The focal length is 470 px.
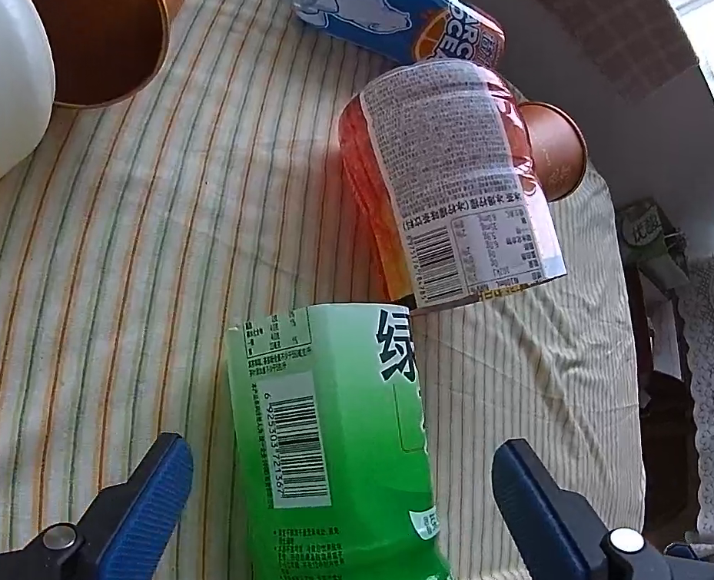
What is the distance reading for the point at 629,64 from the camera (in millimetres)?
455

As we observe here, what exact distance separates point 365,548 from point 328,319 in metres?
0.061

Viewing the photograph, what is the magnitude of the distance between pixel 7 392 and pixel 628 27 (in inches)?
23.68

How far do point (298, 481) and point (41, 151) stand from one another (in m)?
0.137

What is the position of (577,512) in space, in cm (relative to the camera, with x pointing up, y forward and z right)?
(-4.2, 7.7, 4.3)

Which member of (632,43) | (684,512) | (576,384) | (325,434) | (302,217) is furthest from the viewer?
(684,512)

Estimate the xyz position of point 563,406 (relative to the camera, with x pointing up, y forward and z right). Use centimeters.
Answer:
(-7.6, 29.2, 14.0)

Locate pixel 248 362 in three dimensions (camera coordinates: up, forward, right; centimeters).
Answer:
(-2.0, 12.6, -3.0)

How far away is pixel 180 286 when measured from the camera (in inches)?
6.13

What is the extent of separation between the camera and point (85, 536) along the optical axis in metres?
0.066

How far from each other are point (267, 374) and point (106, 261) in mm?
69

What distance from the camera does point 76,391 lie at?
0.402 feet

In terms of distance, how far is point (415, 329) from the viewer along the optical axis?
0.224 metres

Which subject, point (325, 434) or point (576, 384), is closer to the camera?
point (325, 434)

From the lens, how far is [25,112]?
95 mm

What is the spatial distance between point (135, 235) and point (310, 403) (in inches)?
3.36

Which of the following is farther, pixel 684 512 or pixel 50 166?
pixel 684 512

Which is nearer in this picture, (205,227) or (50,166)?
(50,166)

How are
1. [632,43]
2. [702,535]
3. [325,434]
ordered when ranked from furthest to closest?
[702,535] → [632,43] → [325,434]

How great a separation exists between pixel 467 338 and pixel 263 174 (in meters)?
0.135

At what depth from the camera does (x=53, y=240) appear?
130 millimetres

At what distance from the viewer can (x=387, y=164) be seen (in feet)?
0.580

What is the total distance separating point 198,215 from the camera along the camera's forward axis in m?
0.167
